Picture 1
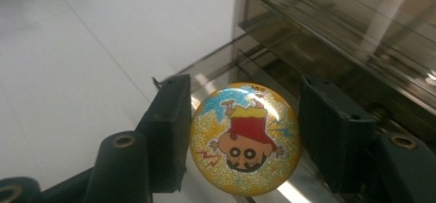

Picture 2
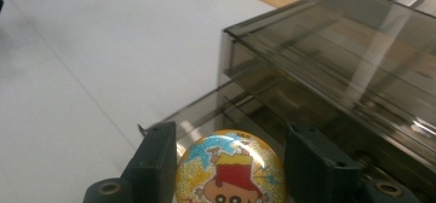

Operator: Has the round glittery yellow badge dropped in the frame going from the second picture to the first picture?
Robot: No
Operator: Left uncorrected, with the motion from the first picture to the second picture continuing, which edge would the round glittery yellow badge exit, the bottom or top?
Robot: Bottom
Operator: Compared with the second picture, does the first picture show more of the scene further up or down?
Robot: Down
